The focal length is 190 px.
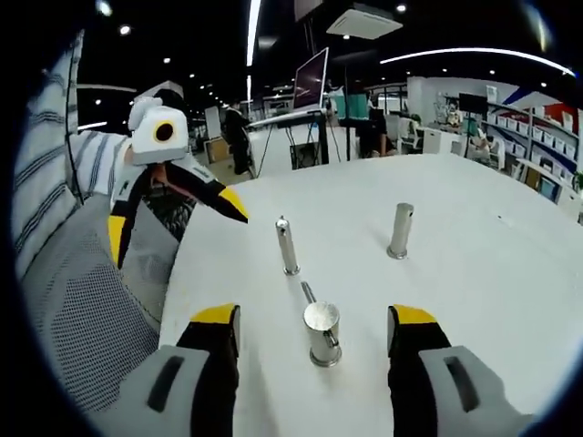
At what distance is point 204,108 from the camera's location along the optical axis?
163.07 inches

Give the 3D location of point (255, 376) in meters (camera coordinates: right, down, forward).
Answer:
(-0.038, 0.122, 0.115)

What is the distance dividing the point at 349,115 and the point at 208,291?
1.89 metres

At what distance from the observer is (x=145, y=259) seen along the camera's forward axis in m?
0.22

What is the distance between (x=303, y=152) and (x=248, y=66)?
3672mm

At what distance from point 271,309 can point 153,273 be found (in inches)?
7.88

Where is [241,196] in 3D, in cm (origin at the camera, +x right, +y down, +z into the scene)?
(-14.7, -6.5, 44.4)

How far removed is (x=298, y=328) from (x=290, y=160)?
76.54 inches

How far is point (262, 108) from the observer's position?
14.760 ft

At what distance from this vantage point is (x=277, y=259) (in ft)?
0.79

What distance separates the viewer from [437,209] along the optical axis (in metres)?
0.30

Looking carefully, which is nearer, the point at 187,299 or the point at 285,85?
the point at 187,299

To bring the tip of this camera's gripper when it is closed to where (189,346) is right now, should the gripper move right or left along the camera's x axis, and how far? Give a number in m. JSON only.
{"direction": "left", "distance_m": 0.053}

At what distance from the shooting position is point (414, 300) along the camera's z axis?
15.8cm

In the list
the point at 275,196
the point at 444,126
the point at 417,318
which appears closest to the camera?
the point at 417,318

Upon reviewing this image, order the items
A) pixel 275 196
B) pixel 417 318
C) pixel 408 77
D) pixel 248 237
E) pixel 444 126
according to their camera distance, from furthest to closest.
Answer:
pixel 408 77 > pixel 444 126 > pixel 275 196 > pixel 248 237 > pixel 417 318

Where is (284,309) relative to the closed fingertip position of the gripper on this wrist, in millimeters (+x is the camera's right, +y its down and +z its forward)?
(-22, 22, 48)

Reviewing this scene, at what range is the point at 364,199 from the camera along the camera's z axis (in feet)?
1.17

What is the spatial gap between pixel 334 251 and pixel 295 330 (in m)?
0.12

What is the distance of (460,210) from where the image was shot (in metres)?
0.29

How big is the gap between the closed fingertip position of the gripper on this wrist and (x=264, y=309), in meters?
0.07

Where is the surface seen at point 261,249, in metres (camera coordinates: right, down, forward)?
(-0.057, 0.036, 0.260)

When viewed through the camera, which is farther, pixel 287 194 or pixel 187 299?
pixel 287 194

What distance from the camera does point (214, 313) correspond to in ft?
0.29

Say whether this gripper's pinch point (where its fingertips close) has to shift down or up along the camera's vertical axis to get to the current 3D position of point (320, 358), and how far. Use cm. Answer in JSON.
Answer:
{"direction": "down", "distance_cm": 3.9}

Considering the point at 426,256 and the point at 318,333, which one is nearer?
the point at 318,333

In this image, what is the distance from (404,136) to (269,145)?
244.4 cm
